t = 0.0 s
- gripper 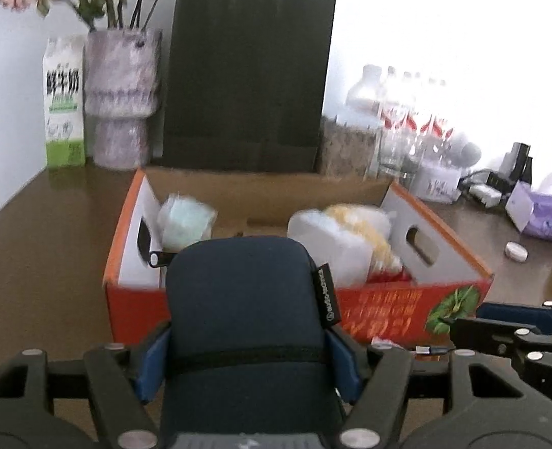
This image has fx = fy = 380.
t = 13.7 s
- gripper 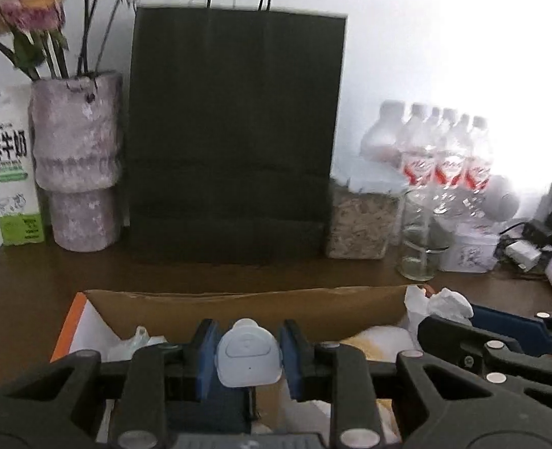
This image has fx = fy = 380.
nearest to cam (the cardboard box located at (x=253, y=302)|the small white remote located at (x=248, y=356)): The small white remote
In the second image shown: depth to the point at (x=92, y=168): 43.4 centimetres
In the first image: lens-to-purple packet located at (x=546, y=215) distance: 58.8 centimetres
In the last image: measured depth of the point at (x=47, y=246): 48.5 centimetres
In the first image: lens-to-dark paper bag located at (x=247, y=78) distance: 56.8 centimetres
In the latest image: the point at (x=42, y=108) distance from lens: 38.9 centimetres
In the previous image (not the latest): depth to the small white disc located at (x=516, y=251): 51.5 centimetres
